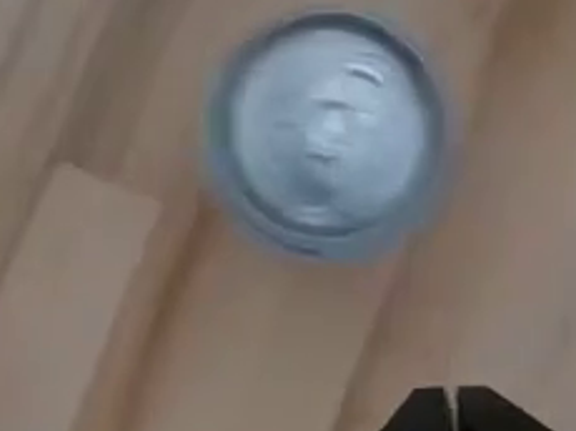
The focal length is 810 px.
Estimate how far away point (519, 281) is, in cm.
32.4
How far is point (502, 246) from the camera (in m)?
0.322
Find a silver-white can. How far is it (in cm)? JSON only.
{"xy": [326, 111], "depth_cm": 19.2}
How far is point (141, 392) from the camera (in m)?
0.310
